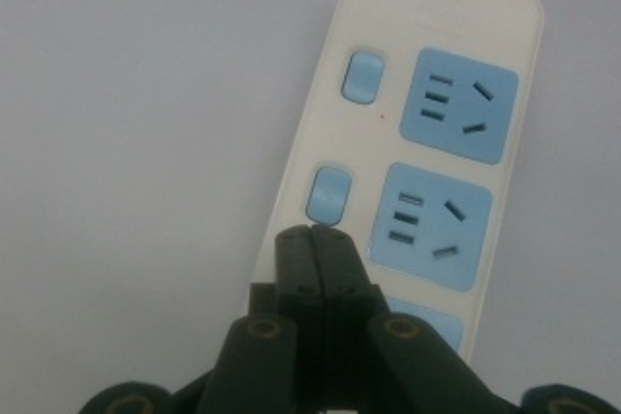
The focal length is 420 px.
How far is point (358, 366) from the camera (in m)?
0.077
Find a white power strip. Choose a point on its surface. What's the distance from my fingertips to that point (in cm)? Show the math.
Where the fingertips would meet: at (305, 256), depth ≈ 11.2 cm
White power strip: at (401, 157), depth ≈ 13.8 cm
Ahead = object depth - fingertip depth = 13.8 - 11.2 = 2.6 cm
Right of the fingertips ≈ 3.4 cm
Down from the fingertips ≈ -3.1 cm
Distance = √(ahead² + right² + down²) = √(2.6² + 3.4² + (-3.1)²) = 5.3 cm
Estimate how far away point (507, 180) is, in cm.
13.7
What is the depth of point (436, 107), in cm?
14.1
